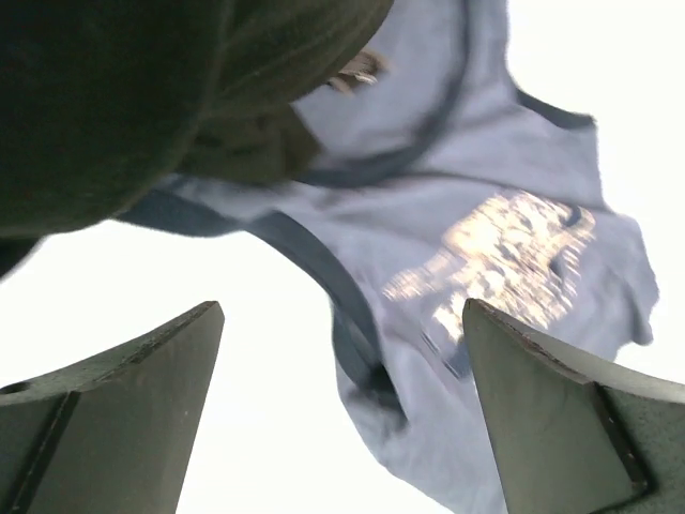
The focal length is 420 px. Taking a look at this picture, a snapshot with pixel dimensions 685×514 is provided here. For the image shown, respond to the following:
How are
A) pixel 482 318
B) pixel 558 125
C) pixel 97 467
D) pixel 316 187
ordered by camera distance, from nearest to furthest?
pixel 97 467, pixel 482 318, pixel 316 187, pixel 558 125

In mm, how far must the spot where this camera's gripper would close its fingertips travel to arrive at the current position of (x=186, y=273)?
121

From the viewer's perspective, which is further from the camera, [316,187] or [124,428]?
[316,187]

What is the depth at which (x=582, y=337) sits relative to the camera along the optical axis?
1.745 feet

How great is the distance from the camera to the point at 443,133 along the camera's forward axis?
0.324m

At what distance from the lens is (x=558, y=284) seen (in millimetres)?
467

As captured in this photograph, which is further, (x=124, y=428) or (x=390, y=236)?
(x=390, y=236)

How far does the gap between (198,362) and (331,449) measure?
0.747 feet

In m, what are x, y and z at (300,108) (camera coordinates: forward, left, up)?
(0.254, 0.028, 0.092)

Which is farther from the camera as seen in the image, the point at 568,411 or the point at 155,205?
the point at 155,205

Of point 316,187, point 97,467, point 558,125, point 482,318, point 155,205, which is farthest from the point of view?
point 558,125

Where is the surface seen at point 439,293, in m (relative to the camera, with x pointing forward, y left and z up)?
(0.353, -0.079, -0.028)

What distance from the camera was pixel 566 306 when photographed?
48.8 centimetres

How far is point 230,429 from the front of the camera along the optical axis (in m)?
0.268

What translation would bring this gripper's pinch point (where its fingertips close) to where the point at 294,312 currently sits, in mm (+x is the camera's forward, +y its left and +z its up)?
(130, 32, -17)

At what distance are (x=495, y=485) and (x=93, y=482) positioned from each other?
1.615 feet

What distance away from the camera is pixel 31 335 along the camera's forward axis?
0.197 metres

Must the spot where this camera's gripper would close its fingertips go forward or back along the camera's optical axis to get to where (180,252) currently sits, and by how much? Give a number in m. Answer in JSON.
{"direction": "forward", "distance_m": 0.080}

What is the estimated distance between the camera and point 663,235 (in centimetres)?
64.7

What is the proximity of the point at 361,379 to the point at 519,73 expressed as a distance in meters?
0.298

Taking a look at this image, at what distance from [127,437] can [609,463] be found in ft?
0.298

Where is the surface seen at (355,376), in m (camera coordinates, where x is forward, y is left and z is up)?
(0.312, -0.007, -0.086)

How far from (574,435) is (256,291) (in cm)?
20.7

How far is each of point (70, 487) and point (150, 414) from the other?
2.5cm

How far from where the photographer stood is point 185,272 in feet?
0.763

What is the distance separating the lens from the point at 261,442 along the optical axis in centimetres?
28.3

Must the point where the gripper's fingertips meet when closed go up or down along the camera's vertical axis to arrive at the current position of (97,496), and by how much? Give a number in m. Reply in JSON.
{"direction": "down", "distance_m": 0.026}
